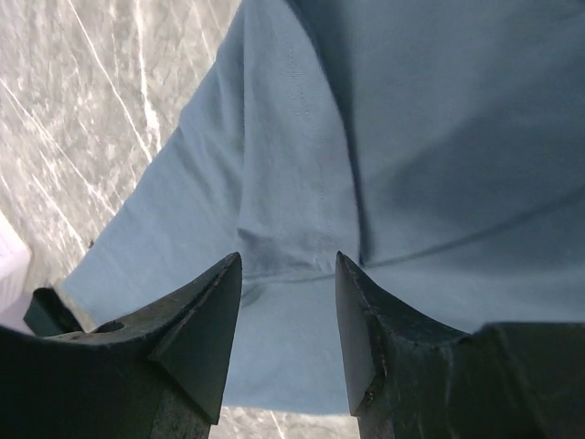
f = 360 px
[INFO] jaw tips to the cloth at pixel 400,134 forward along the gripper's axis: 0.042 m
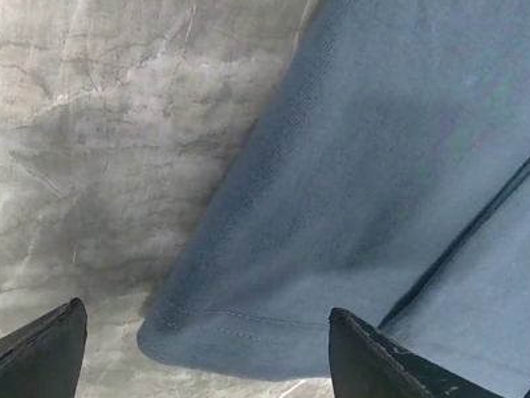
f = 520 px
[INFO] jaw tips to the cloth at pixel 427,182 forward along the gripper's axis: 0.036 m
